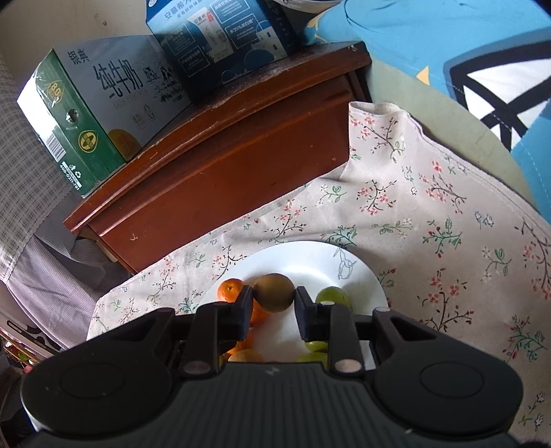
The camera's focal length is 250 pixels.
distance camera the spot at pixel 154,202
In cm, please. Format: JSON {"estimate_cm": 33}
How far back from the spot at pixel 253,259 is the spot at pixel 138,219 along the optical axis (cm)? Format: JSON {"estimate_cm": 5}
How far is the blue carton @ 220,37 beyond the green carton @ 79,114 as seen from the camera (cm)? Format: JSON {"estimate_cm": 15}
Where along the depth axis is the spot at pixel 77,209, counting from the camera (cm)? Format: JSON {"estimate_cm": 30}
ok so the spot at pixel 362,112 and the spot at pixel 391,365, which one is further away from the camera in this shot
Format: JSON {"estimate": "spot at pixel 362,112"}
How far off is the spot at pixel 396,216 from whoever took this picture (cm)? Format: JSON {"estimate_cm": 25}
